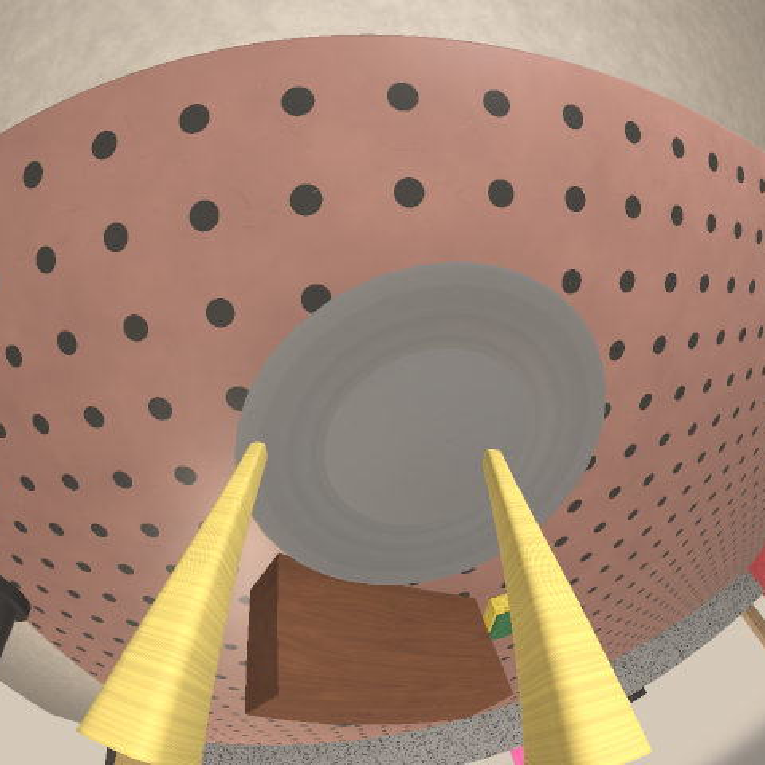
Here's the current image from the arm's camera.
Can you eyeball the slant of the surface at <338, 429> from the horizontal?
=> About 0°.
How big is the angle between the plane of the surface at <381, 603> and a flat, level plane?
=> About 90°.
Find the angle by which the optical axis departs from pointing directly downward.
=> About 28°.
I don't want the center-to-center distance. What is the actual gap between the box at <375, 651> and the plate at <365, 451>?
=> About 16mm.
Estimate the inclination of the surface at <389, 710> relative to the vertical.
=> About 88°.
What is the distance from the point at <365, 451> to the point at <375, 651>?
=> About 152mm.
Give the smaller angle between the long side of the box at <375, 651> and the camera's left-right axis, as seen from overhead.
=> About 34°.
